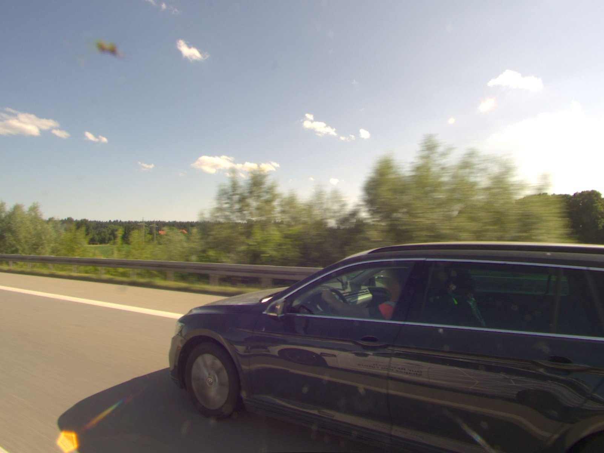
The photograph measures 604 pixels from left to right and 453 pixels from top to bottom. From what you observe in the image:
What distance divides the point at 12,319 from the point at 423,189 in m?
11.6

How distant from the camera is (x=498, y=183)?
36.7 ft

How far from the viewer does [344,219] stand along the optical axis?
1614 centimetres

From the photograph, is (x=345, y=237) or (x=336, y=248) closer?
(x=336, y=248)

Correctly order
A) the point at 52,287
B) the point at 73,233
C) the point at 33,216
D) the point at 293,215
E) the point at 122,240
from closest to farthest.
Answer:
the point at 52,287
the point at 293,215
the point at 73,233
the point at 122,240
the point at 33,216

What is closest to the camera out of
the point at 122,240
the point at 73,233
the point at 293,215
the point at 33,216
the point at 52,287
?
the point at 52,287

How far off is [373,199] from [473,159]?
529cm

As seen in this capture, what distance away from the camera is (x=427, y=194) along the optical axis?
12984mm

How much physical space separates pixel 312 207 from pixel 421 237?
5633mm

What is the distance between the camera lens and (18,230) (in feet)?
100

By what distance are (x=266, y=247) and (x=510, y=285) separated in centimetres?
1117

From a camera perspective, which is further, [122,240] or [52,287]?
[122,240]

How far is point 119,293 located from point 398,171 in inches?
424

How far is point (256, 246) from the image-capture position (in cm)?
1320

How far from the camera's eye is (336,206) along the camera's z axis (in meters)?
16.3

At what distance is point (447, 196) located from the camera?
13362 millimetres

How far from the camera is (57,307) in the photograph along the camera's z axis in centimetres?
800

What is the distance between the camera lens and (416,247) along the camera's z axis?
435 inches

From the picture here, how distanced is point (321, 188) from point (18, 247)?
27904 millimetres

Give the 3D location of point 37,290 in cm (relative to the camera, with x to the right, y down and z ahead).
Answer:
(-746, 174, 1056)

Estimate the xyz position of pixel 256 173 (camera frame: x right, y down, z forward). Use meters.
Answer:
(-2.12, -2.41, 17.63)

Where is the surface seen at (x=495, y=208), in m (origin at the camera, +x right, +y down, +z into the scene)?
(5.81, -0.51, 11.02)
